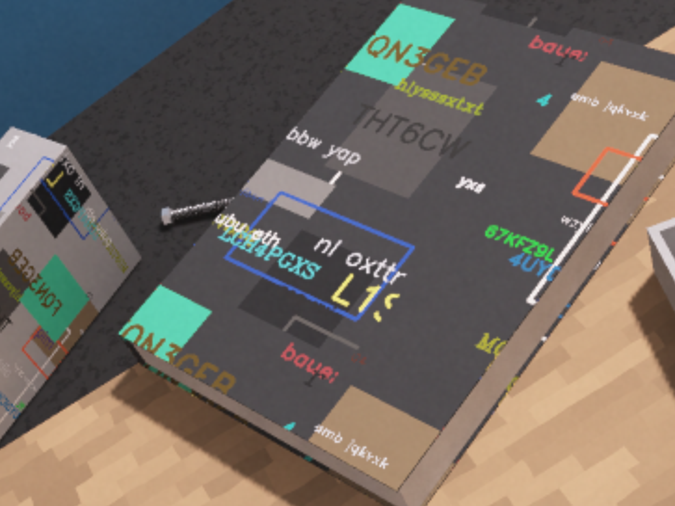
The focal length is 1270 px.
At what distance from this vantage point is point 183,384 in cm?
55.7

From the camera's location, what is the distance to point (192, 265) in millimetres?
564

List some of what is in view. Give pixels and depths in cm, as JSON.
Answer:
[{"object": "book", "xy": [419, 239], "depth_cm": 53.5}]

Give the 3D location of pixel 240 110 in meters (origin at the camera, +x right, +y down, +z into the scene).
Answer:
(-0.050, -0.073, 0.659)

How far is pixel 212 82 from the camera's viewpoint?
0.679 m

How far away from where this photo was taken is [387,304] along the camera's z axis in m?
0.519

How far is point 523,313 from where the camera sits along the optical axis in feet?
1.631

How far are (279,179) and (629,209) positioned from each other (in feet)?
0.505

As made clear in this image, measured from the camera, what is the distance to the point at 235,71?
0.679m

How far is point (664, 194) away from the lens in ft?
1.793

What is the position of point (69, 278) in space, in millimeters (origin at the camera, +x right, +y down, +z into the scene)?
(-123, 11, 576)

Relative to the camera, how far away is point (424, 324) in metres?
0.507
